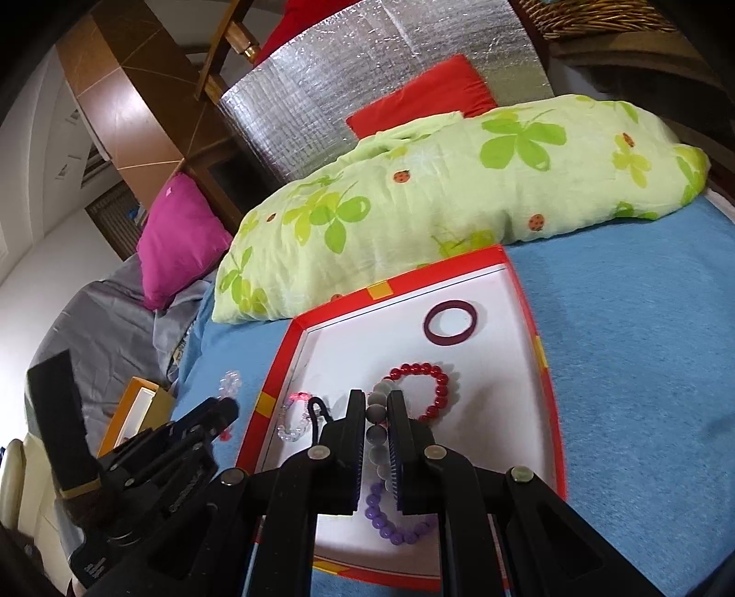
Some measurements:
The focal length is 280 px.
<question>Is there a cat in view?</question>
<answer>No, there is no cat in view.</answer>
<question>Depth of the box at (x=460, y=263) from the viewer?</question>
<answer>roughly 10.4 inches</answer>
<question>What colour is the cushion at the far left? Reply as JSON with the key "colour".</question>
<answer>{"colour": "magenta"}</answer>
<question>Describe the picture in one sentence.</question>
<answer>Dark gripper jaws hold a grey beaded bracelet over a shallow red-edged box of bracelets on a blue surface, with a leafy green bundle of bedding and cushions behind.</answer>
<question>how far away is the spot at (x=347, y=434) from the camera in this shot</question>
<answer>roughly 3.5 inches</answer>
